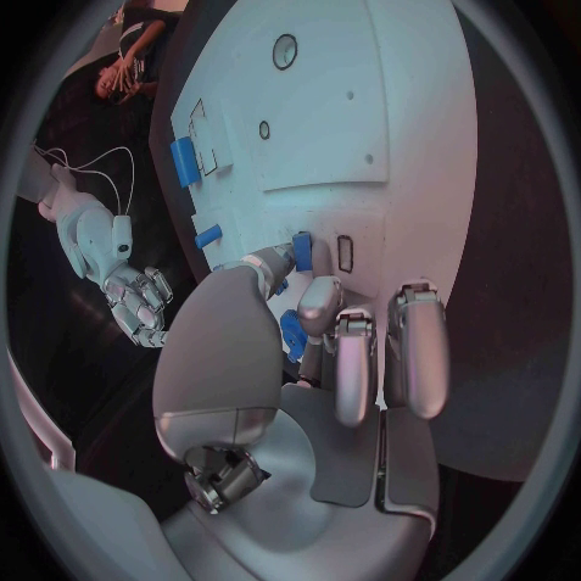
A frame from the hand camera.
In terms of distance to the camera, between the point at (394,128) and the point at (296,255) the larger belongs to the point at (296,255).
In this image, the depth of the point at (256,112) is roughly 10 centimeters.
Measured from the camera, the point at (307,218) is 12 centimeters away.
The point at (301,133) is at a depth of 9 centimeters.
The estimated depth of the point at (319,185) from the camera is 10 centimeters.
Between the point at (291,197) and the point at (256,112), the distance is 6 centimeters.
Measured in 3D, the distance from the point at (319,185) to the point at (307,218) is 2 centimeters.
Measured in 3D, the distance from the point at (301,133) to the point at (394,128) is 6 centimeters.
